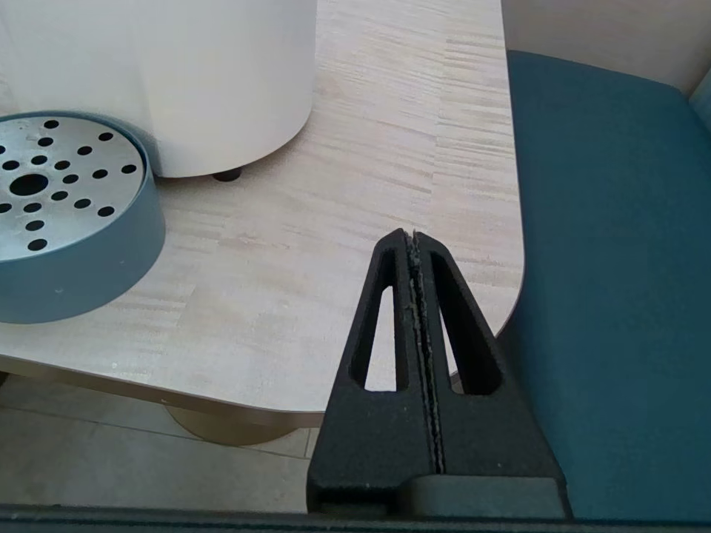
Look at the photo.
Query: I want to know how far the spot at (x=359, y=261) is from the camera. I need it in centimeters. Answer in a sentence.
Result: That's 30.5 cm.
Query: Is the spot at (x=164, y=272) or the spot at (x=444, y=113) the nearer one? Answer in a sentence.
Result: The spot at (x=164, y=272) is closer.
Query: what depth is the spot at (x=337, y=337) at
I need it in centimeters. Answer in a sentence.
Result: The depth is 26.8 cm.
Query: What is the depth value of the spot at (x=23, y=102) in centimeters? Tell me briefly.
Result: Around 30.0 cm.
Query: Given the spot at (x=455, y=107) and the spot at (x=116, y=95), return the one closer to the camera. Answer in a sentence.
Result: The spot at (x=116, y=95) is closer.
